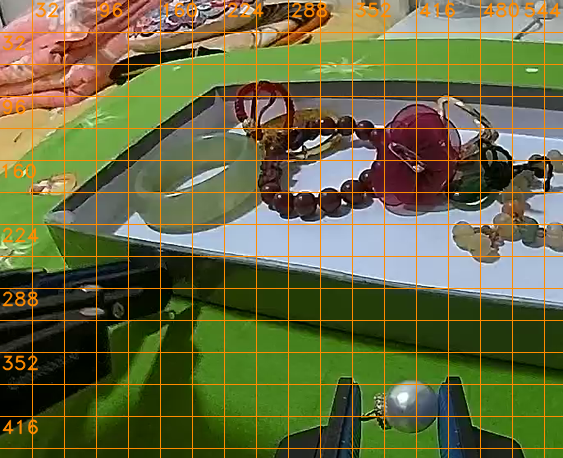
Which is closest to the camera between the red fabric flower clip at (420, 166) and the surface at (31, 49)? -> The red fabric flower clip at (420, 166)
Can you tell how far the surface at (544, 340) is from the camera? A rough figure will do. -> 14 cm
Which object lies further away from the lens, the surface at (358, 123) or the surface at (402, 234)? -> The surface at (358, 123)
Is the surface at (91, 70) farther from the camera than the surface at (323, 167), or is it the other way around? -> The surface at (91, 70)
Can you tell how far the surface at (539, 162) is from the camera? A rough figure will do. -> 21 cm
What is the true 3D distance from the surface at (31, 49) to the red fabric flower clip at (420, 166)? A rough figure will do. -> 150 cm
